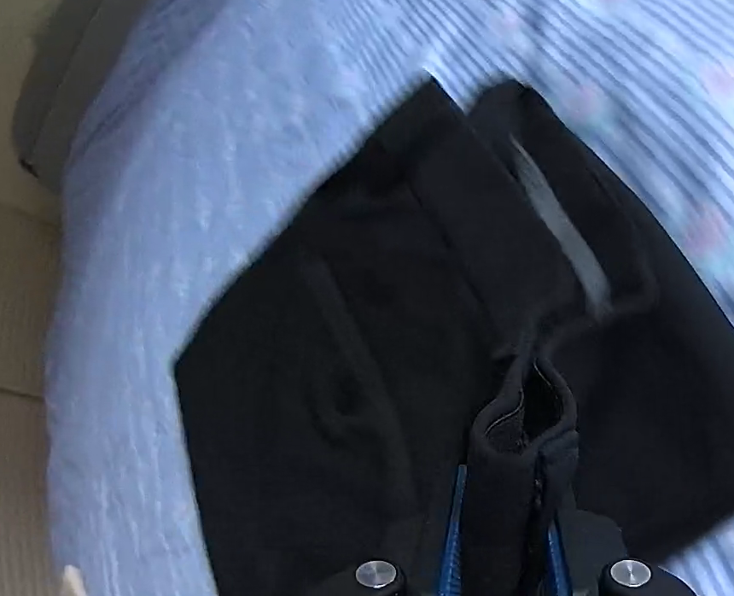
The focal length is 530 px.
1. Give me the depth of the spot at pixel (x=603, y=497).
0.15 m
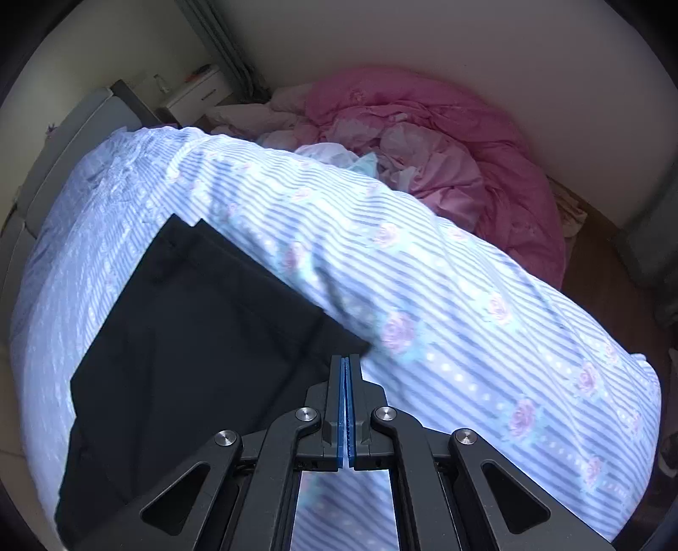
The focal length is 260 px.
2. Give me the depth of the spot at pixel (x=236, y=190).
0.21 m
